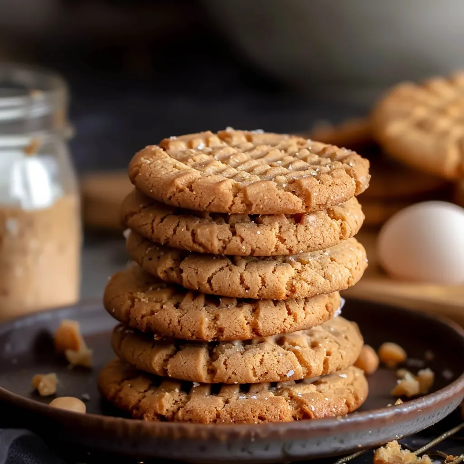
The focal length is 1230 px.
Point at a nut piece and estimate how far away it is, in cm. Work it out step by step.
Pixel: (413, 383)
Edges: (391, 390), (434, 377)
Size in the image = √((434 − 391)² + (390 − 377)²) = 45 px
True size ≈ 1.3 cm
Distance = focal length × true size / size in the image = 1230 × 1.3 / 45 = 35.5 cm
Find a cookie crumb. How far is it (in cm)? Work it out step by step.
Pixel: (69, 336)
Edges: (63, 352), (70, 320)
Size in the image = √((70 − 63)² + (352 − 320)²) = 33 px
True size ≈ 1.0 cm
Distance = focal length × true size / size in the image = 1230 × 1.0 / 33 = 37.3 cm
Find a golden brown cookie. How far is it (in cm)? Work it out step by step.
Pixel: (232, 397)
Edges: (102, 394), (364, 400)
Size in the image = √((364 − 102)² + (400 − 394)²) = 262 px
True size ≈ 7.0 cm
Distance = focal length × true size / size in the image = 1230 × 7.0 / 262 = 32.9 cm
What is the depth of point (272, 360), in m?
0.324
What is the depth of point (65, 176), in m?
0.460
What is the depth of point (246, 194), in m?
0.313
